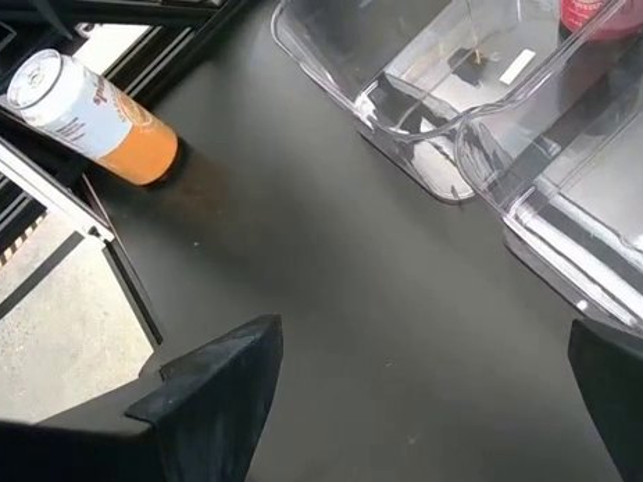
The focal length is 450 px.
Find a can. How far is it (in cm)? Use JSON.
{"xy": [67, 102], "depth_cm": 34.3}
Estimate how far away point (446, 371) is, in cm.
29.8
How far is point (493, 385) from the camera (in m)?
0.285
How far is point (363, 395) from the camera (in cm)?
31.2
